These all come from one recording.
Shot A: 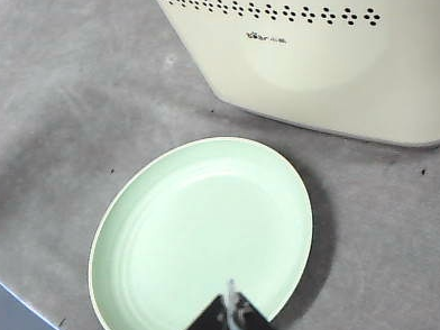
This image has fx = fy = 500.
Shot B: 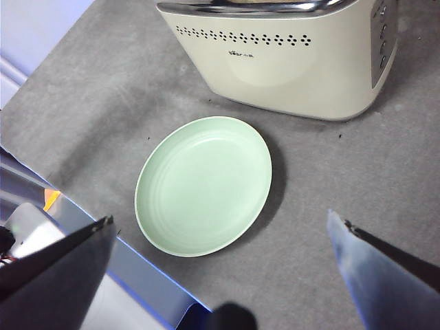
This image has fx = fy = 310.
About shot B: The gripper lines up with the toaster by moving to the right.
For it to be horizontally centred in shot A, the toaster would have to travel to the left.
